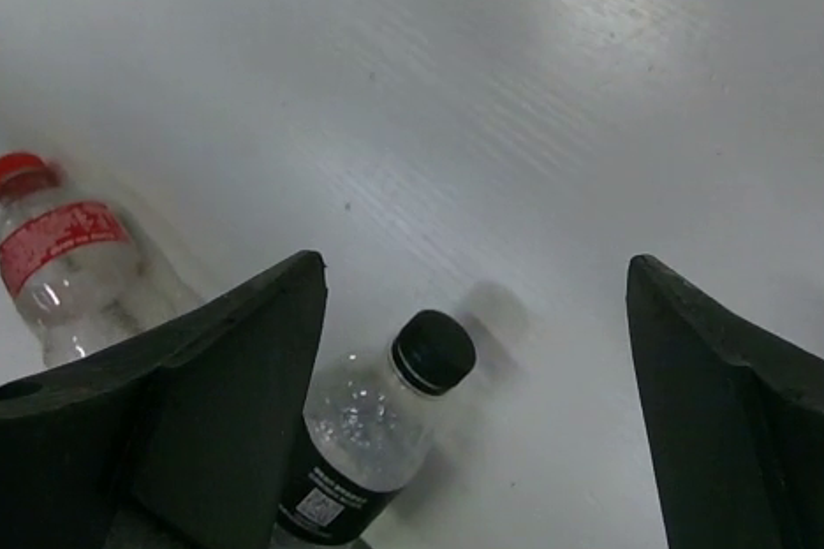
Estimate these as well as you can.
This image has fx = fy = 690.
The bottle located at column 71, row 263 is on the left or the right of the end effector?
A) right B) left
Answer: B)
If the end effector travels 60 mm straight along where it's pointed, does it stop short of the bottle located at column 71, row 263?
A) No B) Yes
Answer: B)
